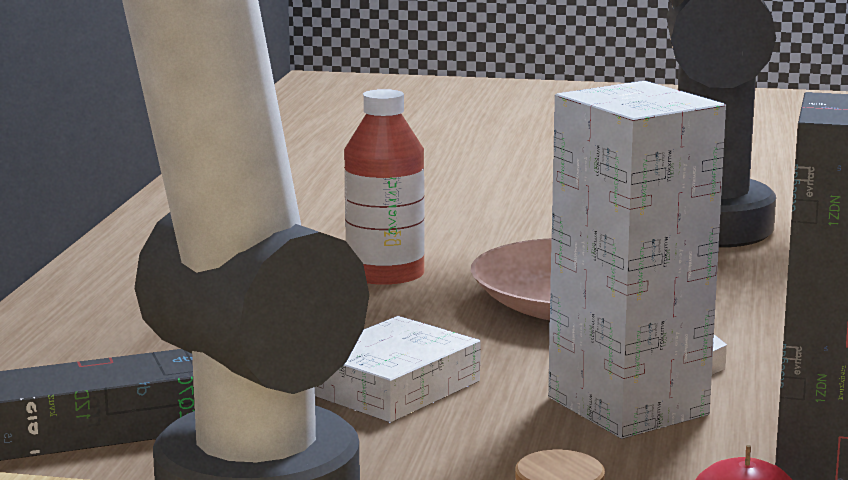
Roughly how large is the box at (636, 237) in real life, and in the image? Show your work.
True size ≈ 21.1 cm
Edge pixels: (632, 435), (640, 81)
Size in the image = √((640 - 632)² + (435 - 81)²) = 354 px
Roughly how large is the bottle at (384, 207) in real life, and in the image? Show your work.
True size ≈ 14.5 cm
Edge pixels: (384, 89), (384, 284)
Size in the image = 284 - 89 = 195 px
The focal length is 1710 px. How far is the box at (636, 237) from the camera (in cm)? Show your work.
Depth = focal length × true size / size in the image = 1710 × 21.1 / 354 = 101.9 cm
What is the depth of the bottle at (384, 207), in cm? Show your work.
Depth = focal length × true size / size in the image = 1710 × 14.5 / 195 = 127.2 cm
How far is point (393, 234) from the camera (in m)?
1.26
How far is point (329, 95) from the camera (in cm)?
188.0
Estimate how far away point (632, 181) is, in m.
0.96
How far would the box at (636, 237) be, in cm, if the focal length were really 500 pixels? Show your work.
Depth = focal length × true size / size in the image = 500 × 21.1 / 354 = 29.8 cm
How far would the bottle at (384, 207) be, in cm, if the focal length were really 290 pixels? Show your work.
Depth = focal length × true size / size in the image = 290 × 14.5 / 195 = 21.6 cm
